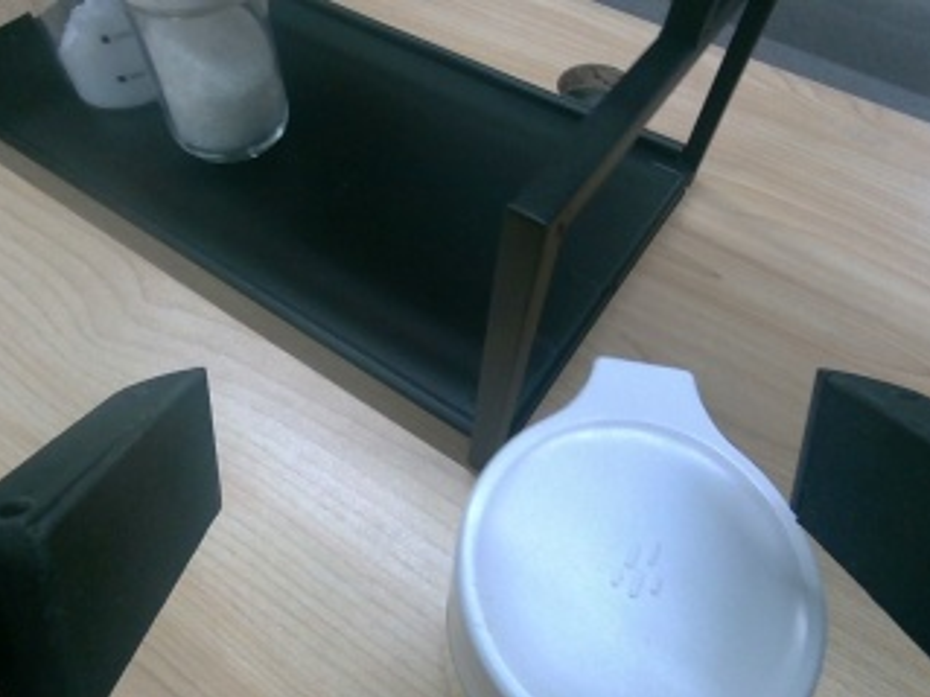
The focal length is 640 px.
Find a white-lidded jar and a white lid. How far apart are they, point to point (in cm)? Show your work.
White-lidded jar: pixel (205, 36), depth ≈ 27.7 cm
White lid: pixel (639, 587), depth ≈ 9.4 cm
Difference in the image plane ≈ 22.0 cm
Depth difference = 27.7 - 9.4 = 18.3 cm
Total distance = sqrt(difference in the image plane^2 + depth difference^2) = sqrt(22.0^2 + 18.3^2) = 28.6 cm
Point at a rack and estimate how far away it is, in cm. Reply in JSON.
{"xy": [441, 220], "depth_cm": 31.7}
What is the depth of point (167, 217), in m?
0.310
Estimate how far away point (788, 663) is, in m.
0.088
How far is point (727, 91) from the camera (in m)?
0.289
